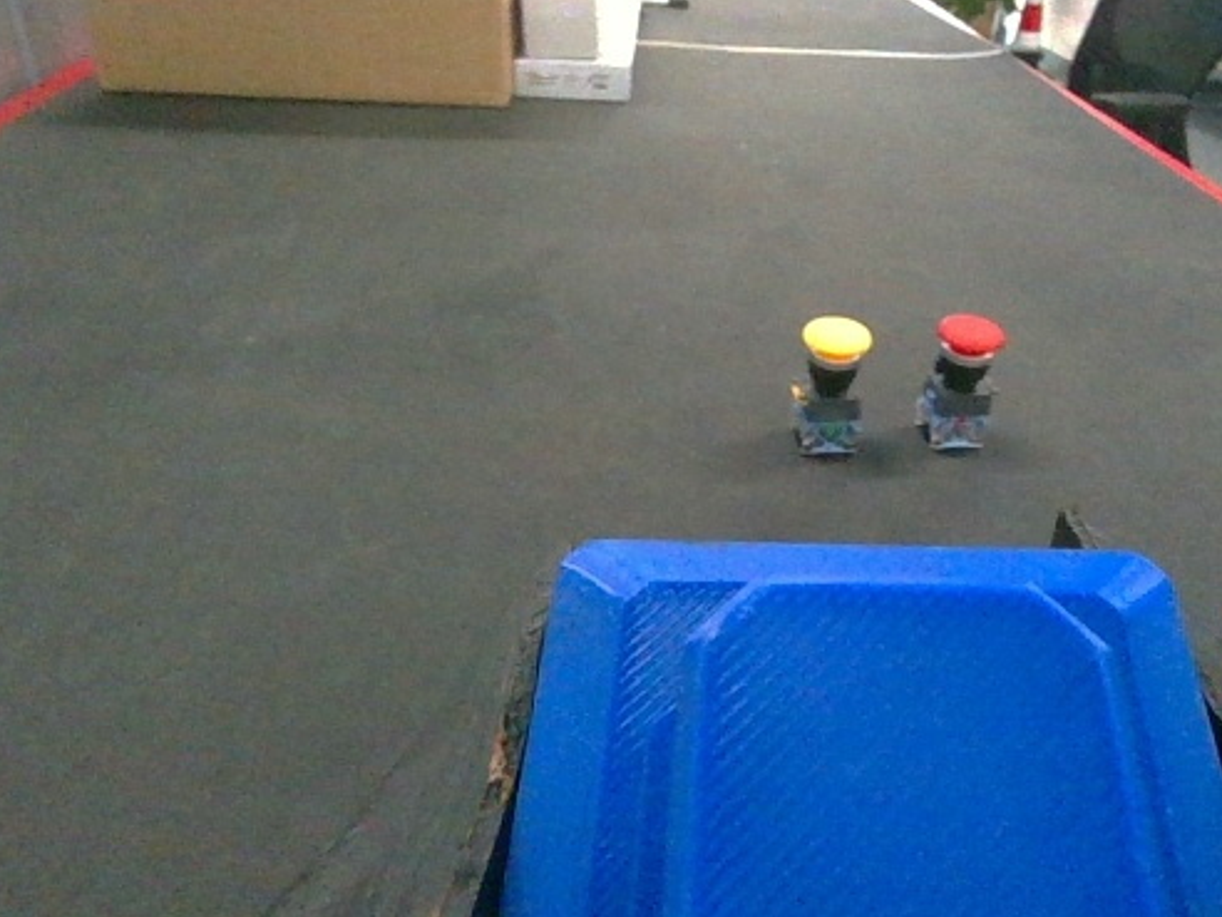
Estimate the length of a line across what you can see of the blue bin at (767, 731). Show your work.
Real size ≈ 4.8 cm
Endpoints: (527, 731), (1210, 731)
Size in pixels = 1210 − 527 = 683 px
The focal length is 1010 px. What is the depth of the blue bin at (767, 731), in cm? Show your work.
Distance from the camera = focal length × real size ÷ size in pixels = 1010 × 4.8 ÷ 683 = 7.1 cm
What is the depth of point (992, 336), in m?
0.582
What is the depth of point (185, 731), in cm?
41.0
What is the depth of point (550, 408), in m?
0.634
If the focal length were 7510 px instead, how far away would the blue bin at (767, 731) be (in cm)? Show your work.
Distance from the camera = focal length × real size ÷ size in pixels = 7510 × 4.8 ÷ 683 = 52.8 cm
